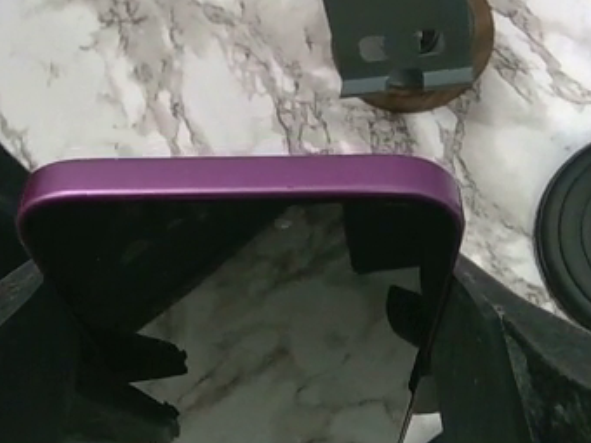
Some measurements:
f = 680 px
Q1. Which is closer to the camera if you compare pixel (x=534, y=19) and pixel (x=14, y=23)? Reply in plain English.
A1. Pixel (x=534, y=19) is in front.

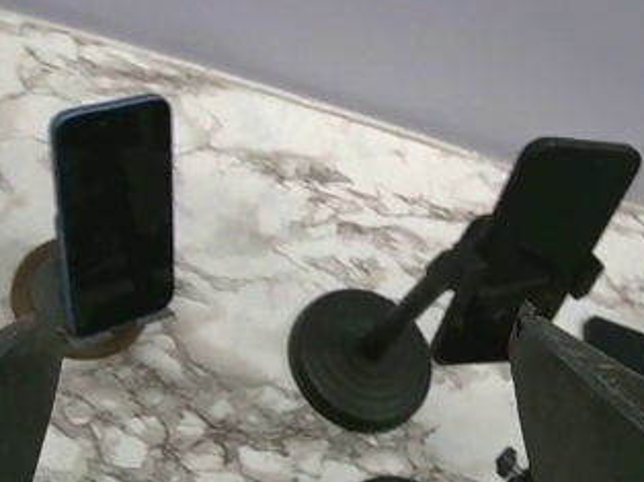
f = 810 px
Q2. Which is closer to the camera if you compare pixel (x=642, y=226) and pixel (x=273, y=259)? Reply in plain English.
A2. Pixel (x=273, y=259) is in front.

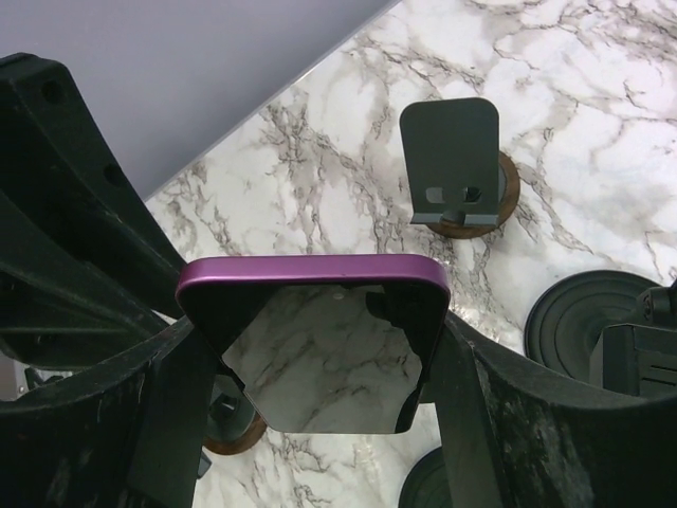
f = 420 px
Q3. Which is closer to the camera if you compare pixel (x=481, y=40) and pixel (x=325, y=362)? Reply in plain English.
A3. Pixel (x=325, y=362) is in front.

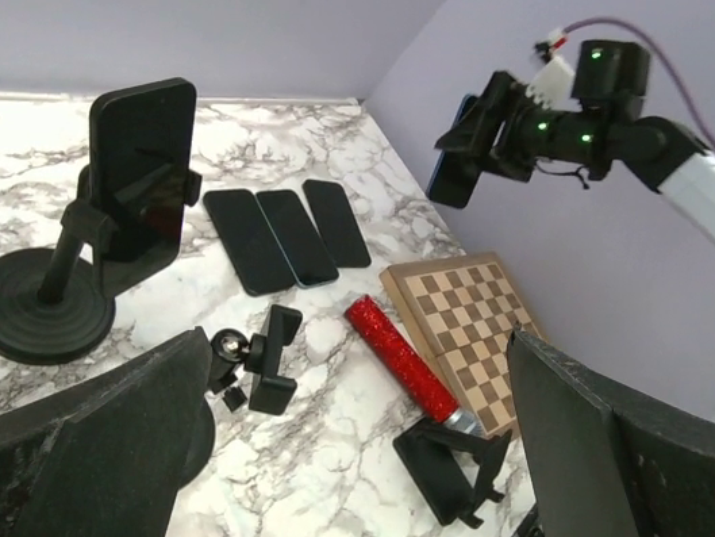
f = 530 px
Q4. Which is closer to the camera if you compare pixel (x=195, y=231) and pixel (x=296, y=318)? Reply in plain English.
A4. Pixel (x=296, y=318) is in front.

